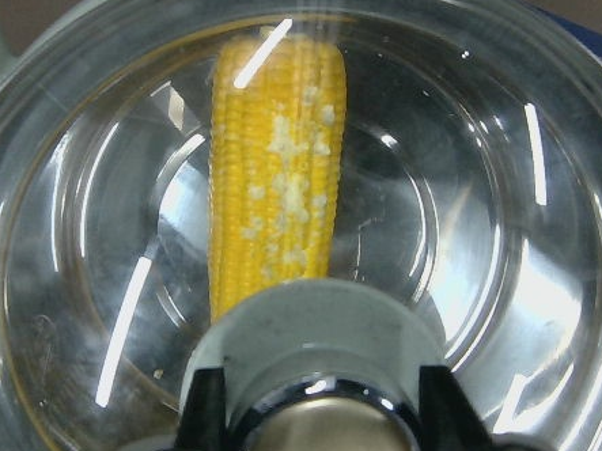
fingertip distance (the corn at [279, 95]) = 10.4 cm
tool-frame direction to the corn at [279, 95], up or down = up
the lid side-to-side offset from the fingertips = 8.5 cm right
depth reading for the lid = 26.1 cm
